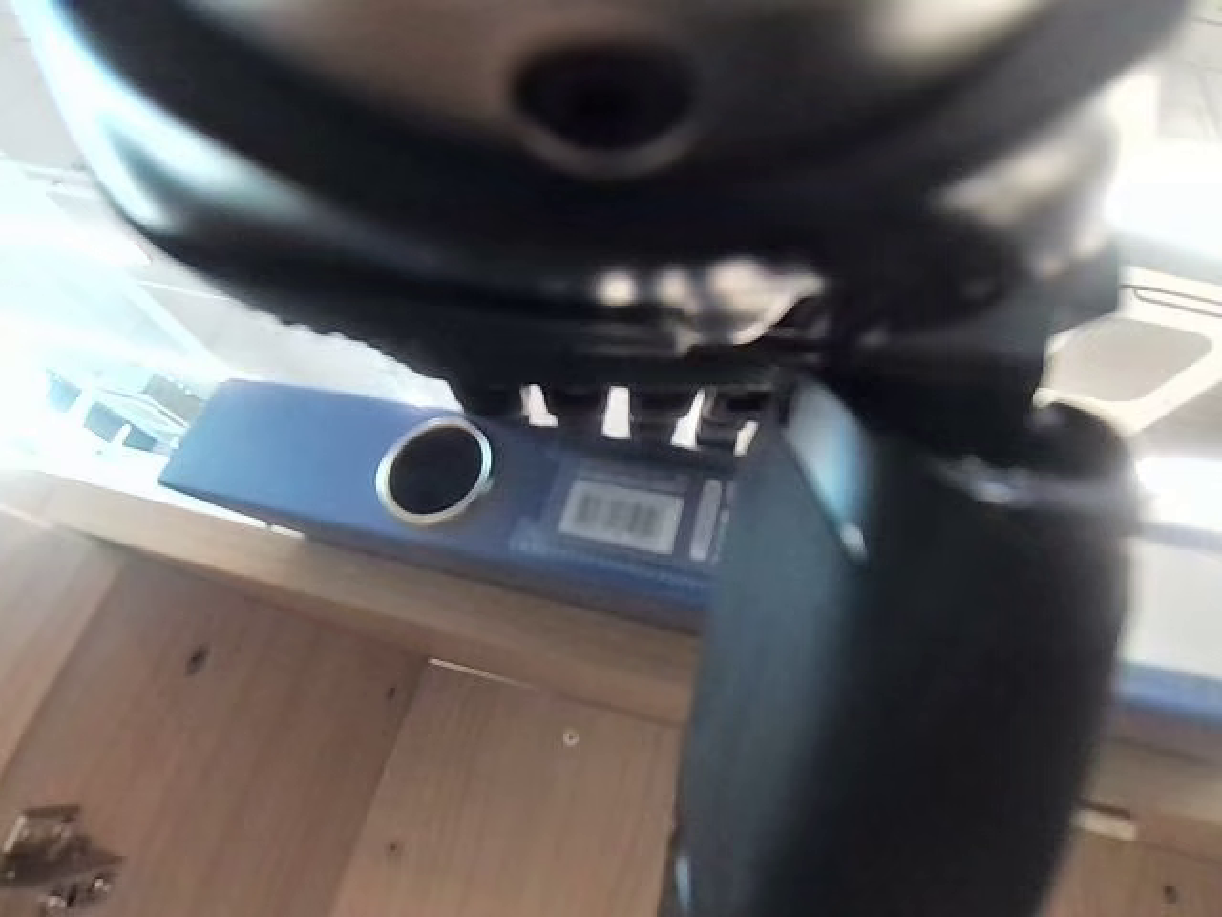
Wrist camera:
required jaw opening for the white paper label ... 1.1 centimeters
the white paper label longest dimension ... 2.1 centimeters
